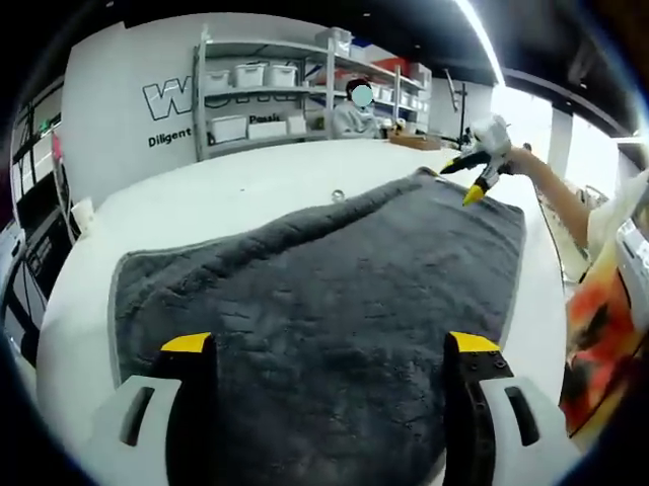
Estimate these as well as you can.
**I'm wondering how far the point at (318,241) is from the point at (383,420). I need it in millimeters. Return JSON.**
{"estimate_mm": 202}

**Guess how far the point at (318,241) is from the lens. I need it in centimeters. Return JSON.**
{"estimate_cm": 25.8}

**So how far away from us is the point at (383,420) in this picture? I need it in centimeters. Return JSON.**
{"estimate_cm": 9.2}

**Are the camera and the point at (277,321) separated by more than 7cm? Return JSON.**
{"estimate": true}

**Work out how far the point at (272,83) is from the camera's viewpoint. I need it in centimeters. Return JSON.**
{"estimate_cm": 171.8}

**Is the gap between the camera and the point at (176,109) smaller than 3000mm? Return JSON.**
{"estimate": true}

